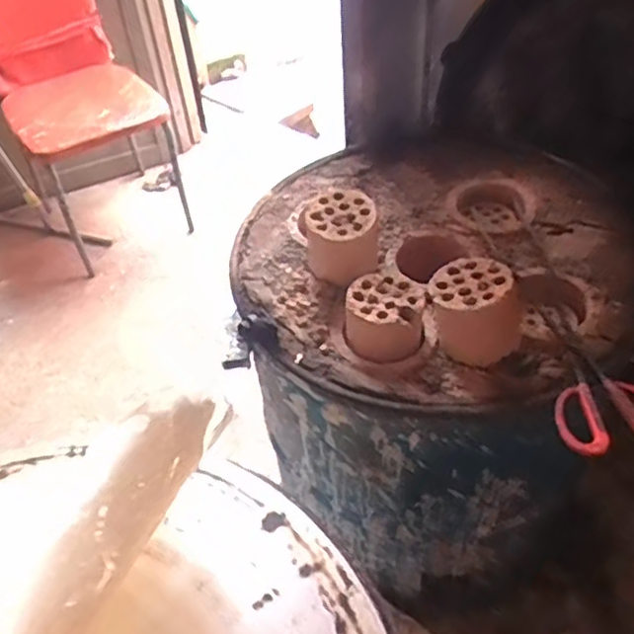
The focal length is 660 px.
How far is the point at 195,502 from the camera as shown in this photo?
65.3 centimetres

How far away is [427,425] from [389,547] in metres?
0.348

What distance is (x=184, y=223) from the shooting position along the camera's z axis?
2.171 metres

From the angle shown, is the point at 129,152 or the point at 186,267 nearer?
the point at 186,267

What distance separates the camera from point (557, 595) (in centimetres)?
125.9

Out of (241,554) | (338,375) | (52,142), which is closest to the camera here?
(241,554)

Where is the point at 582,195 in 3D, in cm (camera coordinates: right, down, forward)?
(41.2, -18.9, 101.9)

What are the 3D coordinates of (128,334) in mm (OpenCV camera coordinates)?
(-531, 49, 1854)

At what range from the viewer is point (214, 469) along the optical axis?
0.682m

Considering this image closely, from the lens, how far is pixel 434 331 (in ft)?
2.873

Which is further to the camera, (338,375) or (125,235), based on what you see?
(125,235)

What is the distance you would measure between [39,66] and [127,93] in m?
0.266

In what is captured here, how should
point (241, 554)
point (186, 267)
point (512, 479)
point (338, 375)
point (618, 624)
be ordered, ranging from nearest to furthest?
point (241, 554) < point (338, 375) < point (512, 479) < point (618, 624) < point (186, 267)

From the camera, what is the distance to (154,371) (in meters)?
1.746

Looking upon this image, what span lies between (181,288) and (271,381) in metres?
1.126

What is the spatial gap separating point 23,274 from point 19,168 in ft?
1.097

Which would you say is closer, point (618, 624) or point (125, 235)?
point (618, 624)

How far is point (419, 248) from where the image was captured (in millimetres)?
1009

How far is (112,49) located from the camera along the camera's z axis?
2.026 m

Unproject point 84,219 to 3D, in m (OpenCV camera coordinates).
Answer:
(-0.796, -0.333, 2.245)

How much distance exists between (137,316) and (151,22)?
3.256ft

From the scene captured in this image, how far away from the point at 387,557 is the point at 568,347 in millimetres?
479

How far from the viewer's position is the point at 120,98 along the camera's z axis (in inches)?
74.78
